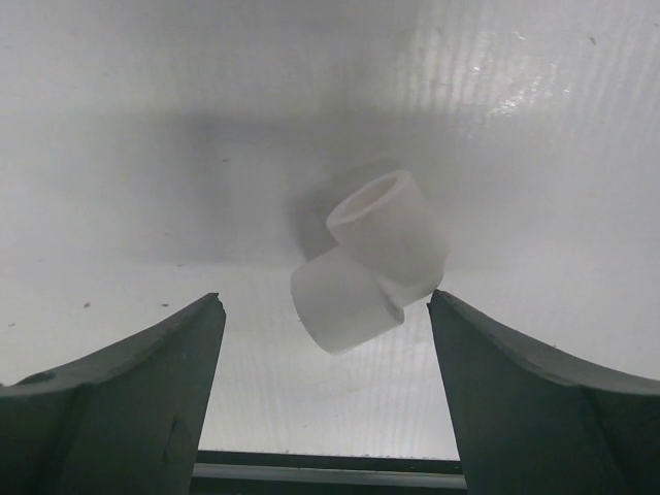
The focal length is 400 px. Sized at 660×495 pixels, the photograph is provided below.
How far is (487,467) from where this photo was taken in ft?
0.32

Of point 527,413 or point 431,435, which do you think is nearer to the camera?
point 527,413

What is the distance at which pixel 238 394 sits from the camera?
0.20 metres

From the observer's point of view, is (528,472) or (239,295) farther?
(239,295)

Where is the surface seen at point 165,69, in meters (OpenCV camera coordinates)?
(-0.057, -0.063, 0.138)

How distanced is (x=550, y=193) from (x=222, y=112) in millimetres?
125

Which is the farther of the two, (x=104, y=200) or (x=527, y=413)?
(x=104, y=200)

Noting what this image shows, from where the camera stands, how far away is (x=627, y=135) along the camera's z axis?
0.14 meters

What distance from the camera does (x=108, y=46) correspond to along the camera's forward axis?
0.14 meters

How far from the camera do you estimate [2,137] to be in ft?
0.49

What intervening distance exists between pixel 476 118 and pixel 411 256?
0.177ft

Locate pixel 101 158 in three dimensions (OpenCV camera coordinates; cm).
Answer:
(-8.8, -3.6, 15.3)

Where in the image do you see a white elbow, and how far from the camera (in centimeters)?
(371,263), 13.9 centimeters

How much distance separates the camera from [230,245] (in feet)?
0.55

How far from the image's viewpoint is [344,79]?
0.14 metres

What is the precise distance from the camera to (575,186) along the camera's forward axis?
150 mm

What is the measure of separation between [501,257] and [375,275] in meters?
0.06

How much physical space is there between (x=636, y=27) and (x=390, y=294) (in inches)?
4.56
